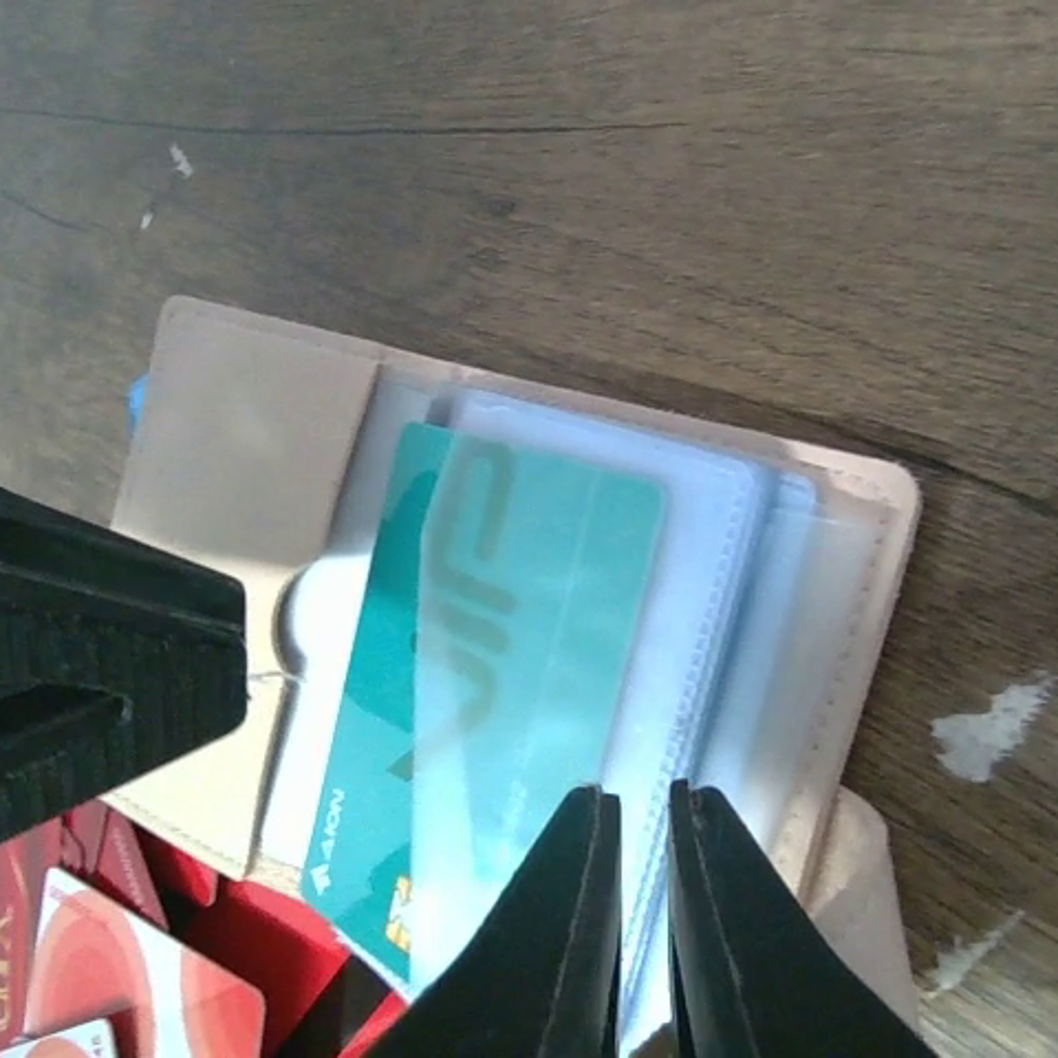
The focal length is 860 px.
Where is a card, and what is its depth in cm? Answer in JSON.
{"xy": [512, 552], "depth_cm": 12.9}
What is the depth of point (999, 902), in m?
0.099
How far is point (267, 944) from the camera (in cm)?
17.3
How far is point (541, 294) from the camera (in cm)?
14.7
